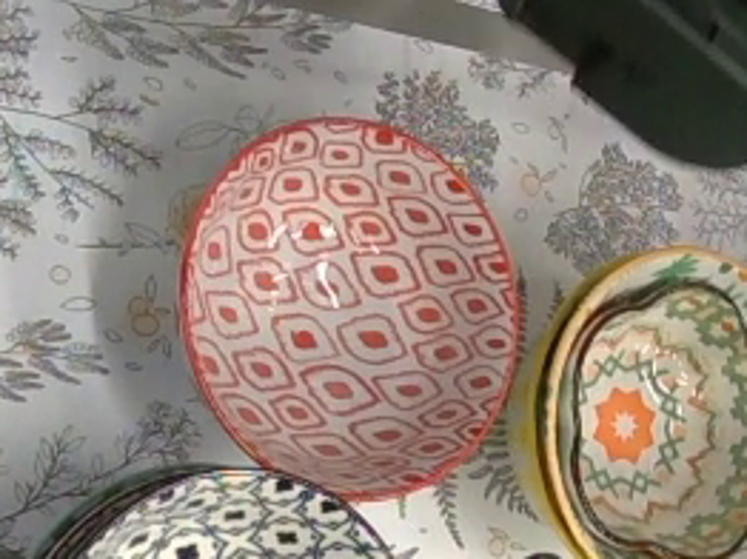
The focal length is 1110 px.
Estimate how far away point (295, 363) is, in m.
0.380
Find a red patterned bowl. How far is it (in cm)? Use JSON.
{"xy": [352, 280], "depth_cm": 38.6}
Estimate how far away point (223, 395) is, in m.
0.358
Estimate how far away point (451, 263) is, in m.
0.371
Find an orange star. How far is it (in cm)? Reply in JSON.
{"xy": [622, 420], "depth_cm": 41.3}
